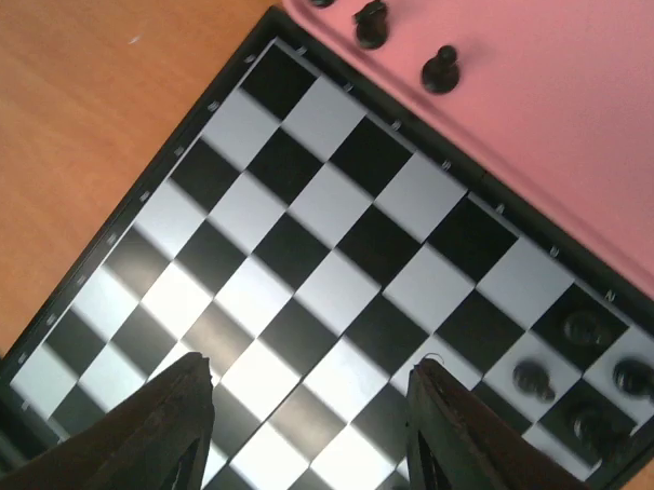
Lateral shift needed to align the end effector with the small black pawn at [441, 69], in centimetres?

6.2 centimetres right

Lateral shift needed to align the end effector with the pink tray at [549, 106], in centimetres?

11.7 centimetres right

What's the vertical misalignment between the gripper heading and the small black pawn at [441, 69], seen in the wrist cam, in centimetres?

5.3 centimetres up

Up-down offset from the TCP line to the pink tray, per the wrist camera, in centimetres?

3.7 centimetres up

How far ahead of the fingertips is the pink tray, measured along the gripper's pointing direction, in centimetres?

about 14.7 centimetres

What's the camera's distance to the small black pawn at [441, 69], in centimetres?

about 20.9 centimetres

